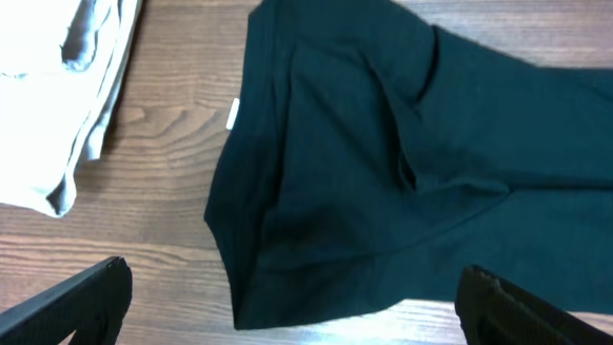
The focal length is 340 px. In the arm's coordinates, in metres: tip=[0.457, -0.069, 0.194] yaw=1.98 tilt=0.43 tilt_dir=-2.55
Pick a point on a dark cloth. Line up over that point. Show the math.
Dark cloth: pixel (427, 156)
Going straight down, the gripper lands at: (313, 188)
Offset right in the picture ≈ 0.091 m
Offset up in the picture ≈ 0.028 m
Picture right, in the arm's axes = (cos(yaw), sin(yaw)) = (cos(1.98), sin(1.98)) = (-0.398, 0.917)
Picture up, in the arm's axes = (-sin(yaw), cos(yaw)) = (-0.917, -0.398)
Move = offset right × picture right + offset up × picture up = 0.091 × (-0.398, 0.917) + 0.028 × (-0.917, -0.398) = (-0.062, 0.072) m
Goal = tip + move = (0.457, -0.069) + (-0.062, 0.072) = (0.395, 0.003) m
Distance to move = √((-0.062)² + 0.072²) = 0.095 m
Lined up to begin with (within 0.02 m)? 0.095 ≥ 0.02, so no
